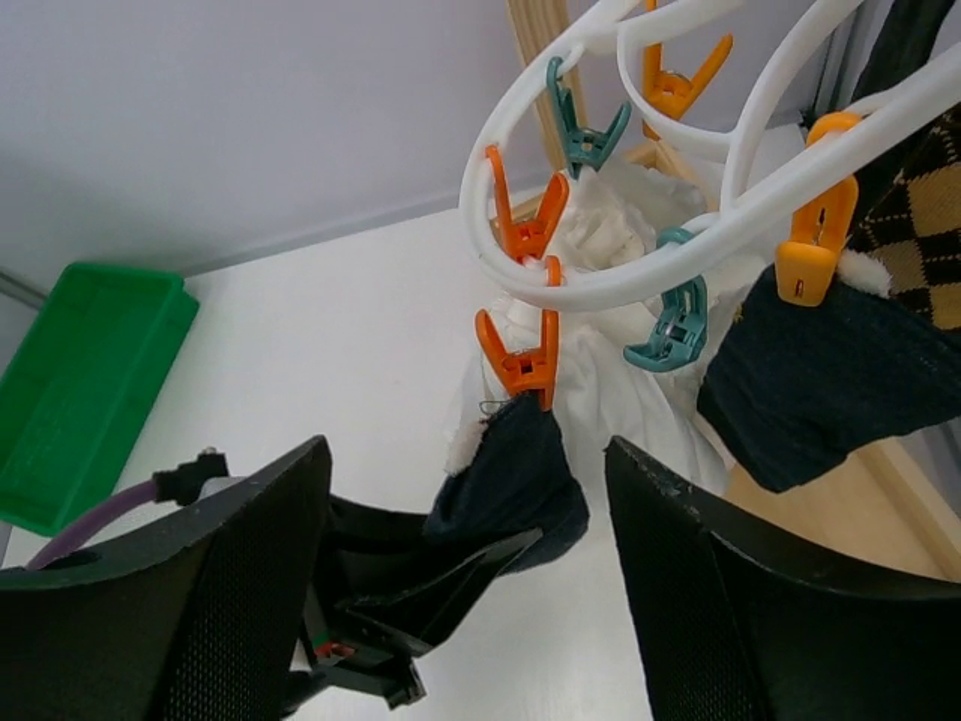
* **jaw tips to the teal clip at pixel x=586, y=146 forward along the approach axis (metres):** 0.153
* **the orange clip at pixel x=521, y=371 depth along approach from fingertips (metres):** 0.052
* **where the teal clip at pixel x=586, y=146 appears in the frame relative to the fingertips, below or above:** above
